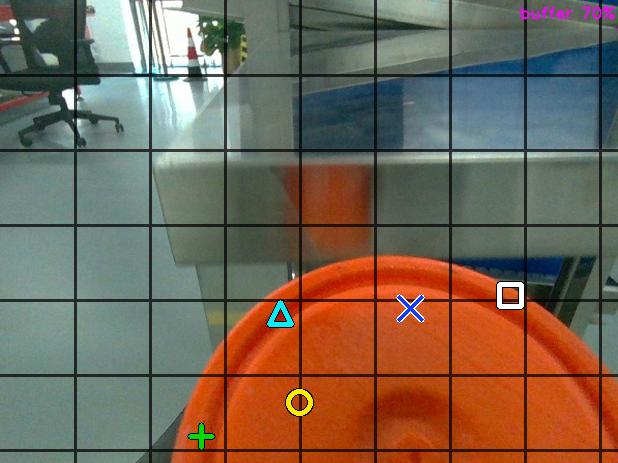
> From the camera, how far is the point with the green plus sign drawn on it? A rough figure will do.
About 7 cm.
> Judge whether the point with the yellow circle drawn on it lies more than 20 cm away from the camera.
Nope
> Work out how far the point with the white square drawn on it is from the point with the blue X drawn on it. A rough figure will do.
It comes to 2 cm.
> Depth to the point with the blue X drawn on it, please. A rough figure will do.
It's roughly 7 cm from the lens.
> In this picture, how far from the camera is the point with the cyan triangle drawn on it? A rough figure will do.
Somewhere near 8 cm.
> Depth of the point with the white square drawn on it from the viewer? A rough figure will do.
7 cm, roughly.
